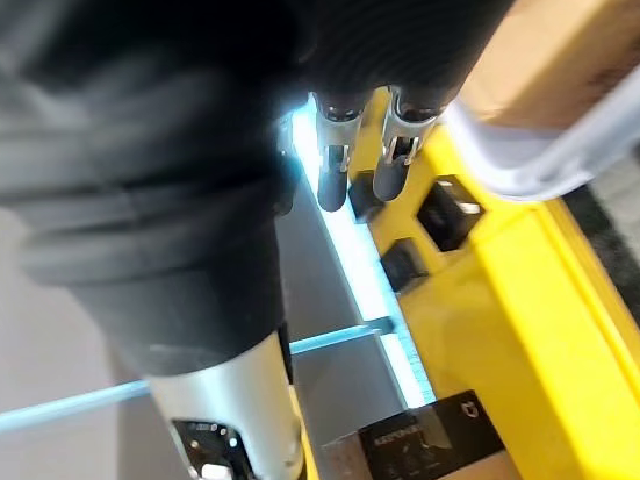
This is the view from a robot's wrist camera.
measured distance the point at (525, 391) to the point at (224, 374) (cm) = 63.0
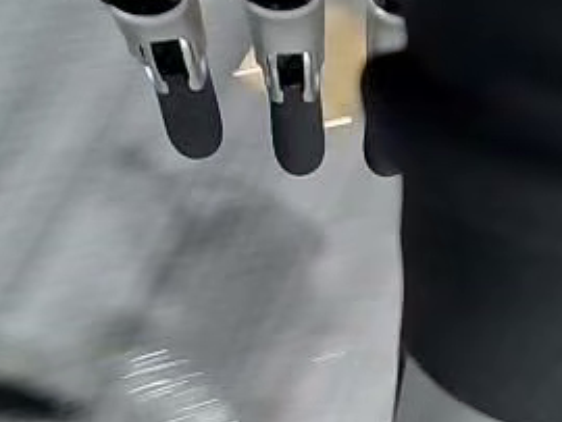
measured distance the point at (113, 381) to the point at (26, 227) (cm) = 17.1
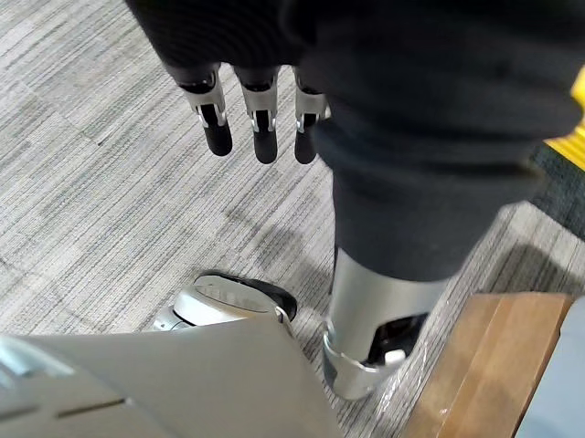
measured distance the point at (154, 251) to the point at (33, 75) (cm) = 47.6
